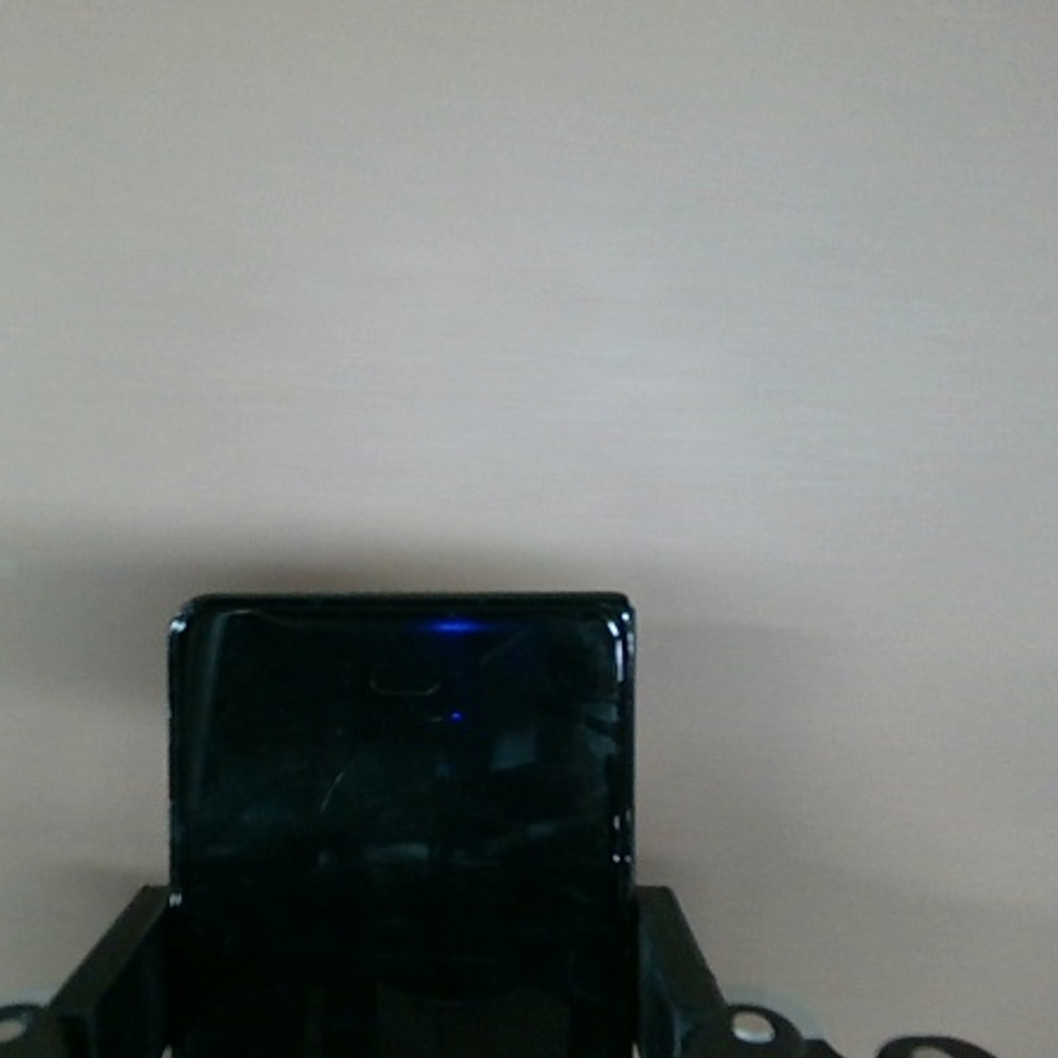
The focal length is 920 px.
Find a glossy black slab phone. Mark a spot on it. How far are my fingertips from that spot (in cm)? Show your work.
Where the fingertips would meet: at (404, 921), depth ≈ 16.4 cm
Glossy black slab phone: at (404, 766), depth ≈ 13.4 cm
Ahead = object depth - fingertip depth = 13.4 - 16.4 = -3.0 cm
Right of the fingertips ≈ 0.2 cm
Down from the fingertips ≈ -3.4 cm
Total distance = √(ahead² + right² + down²) = √((-3.0)² + 0.2² + (-3.4)²) = 4.5 cm
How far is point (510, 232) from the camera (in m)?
0.172
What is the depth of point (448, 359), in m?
0.175
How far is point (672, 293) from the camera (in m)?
0.174
